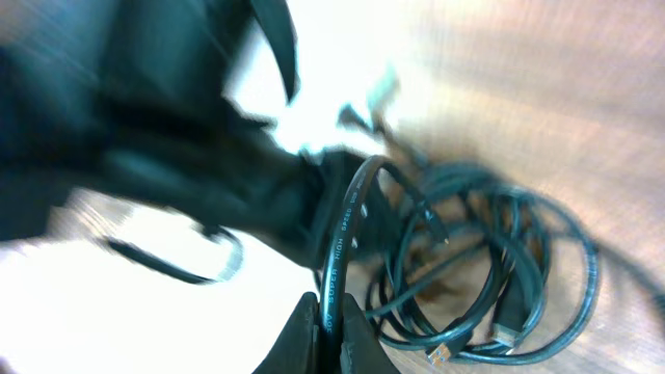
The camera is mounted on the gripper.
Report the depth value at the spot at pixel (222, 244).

The camera sees the spot at pixel (222, 244) at a depth of 33.2 centimetres.

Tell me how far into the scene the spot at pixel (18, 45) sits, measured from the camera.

The camera depth at the spot at pixel (18, 45) is 11.0 centimetres.

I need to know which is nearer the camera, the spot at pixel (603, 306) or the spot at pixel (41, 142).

From the camera's viewpoint, the closer of the spot at pixel (603, 306) and the spot at pixel (41, 142) is the spot at pixel (41, 142).

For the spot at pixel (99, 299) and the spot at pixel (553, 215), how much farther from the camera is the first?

With the spot at pixel (553, 215) set to zero depth, the spot at pixel (99, 299) sits at 15.1 centimetres.

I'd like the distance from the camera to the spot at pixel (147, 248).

The estimated depth of the spot at pixel (147, 248) from the camera is 37.1 centimetres.

